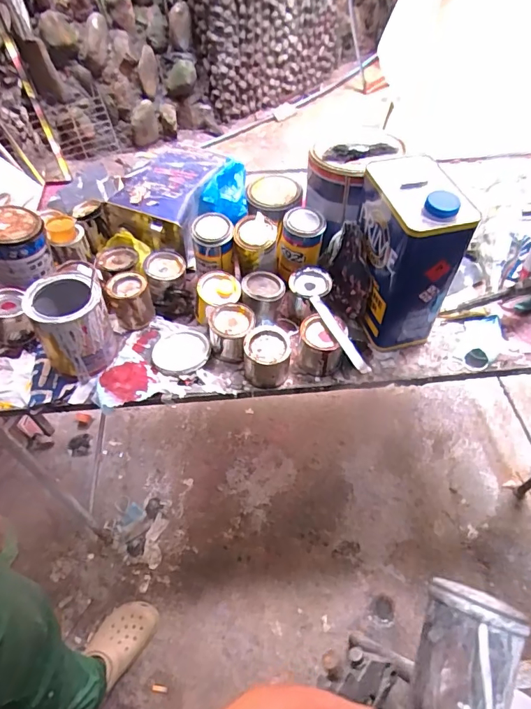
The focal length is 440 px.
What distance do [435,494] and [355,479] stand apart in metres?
0.237

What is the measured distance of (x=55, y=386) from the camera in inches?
27.32

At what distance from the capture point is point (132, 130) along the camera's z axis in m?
2.173

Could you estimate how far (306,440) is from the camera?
1.365m

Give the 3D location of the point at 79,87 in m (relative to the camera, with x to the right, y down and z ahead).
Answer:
(-0.833, -1.201, 1.997)

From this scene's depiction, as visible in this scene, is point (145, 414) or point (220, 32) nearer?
point (145, 414)

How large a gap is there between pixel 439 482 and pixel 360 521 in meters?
0.278

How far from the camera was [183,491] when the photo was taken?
1284 mm

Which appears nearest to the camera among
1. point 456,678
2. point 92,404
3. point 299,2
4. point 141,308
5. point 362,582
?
point 456,678

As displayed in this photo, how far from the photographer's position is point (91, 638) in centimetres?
107.4

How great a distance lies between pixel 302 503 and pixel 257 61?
2.071m

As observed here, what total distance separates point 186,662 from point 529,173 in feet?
4.684

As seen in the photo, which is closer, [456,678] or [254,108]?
[456,678]

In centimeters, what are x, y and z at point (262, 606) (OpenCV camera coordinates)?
(-0.8, 63.4, 111.8)

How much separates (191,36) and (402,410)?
1886 mm

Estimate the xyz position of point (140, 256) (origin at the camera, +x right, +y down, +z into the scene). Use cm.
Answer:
(-22.7, -17.7, 80.5)

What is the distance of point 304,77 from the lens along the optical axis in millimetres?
2538

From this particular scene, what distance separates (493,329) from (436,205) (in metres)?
0.295

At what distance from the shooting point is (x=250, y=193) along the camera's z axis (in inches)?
31.63

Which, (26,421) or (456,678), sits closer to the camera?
(456,678)

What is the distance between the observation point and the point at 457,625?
369 mm

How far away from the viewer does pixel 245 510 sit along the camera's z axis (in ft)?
4.074

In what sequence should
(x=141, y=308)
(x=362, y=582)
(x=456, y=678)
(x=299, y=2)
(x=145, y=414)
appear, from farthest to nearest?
(x=299, y=2) > (x=145, y=414) > (x=362, y=582) > (x=141, y=308) > (x=456, y=678)
